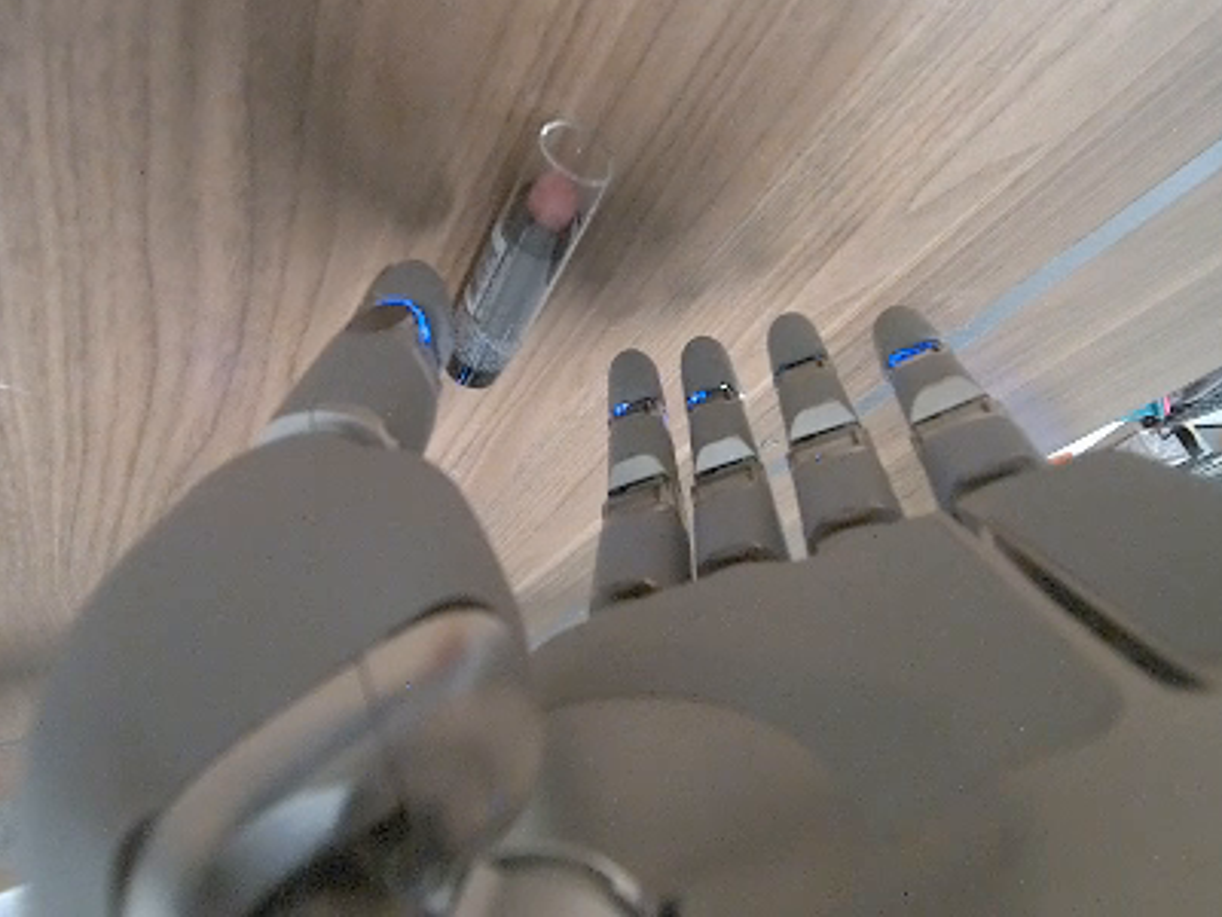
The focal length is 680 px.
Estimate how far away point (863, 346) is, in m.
0.276
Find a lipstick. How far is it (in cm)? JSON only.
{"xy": [520, 255], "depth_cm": 16.2}
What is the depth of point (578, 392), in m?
0.254
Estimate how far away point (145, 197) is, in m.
0.143
